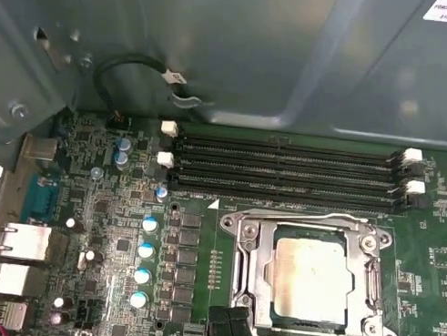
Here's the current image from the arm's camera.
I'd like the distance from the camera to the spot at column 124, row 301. 7.5 in.
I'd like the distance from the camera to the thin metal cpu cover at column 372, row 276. 8.0 in.
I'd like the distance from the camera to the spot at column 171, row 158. 8.1 in.
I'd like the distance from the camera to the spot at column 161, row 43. 6.8 in.
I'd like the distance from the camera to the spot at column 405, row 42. 6.2 in.
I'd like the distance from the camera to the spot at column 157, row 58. 7.2 in.
